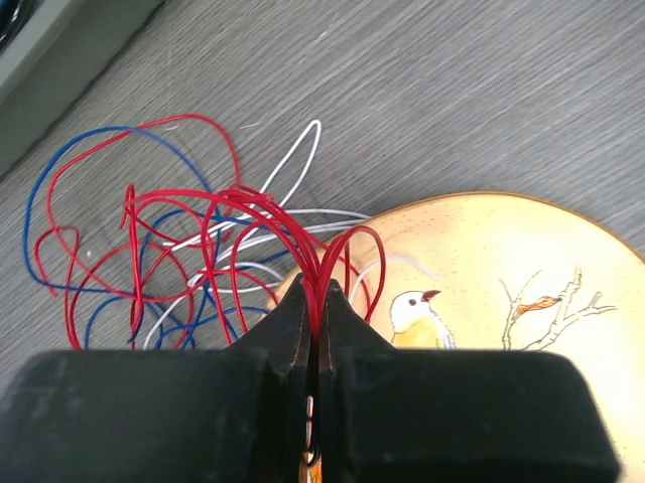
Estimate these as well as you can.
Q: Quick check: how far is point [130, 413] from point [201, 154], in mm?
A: approx. 205 millimeters
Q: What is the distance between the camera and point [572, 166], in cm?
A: approx. 18.1 centimeters
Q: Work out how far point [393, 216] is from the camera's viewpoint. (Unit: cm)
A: approx. 17.2 centimeters
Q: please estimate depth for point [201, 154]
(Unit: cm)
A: approx. 21.9 centimeters
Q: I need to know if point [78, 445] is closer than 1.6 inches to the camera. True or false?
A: true
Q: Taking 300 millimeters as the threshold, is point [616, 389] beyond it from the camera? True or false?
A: false
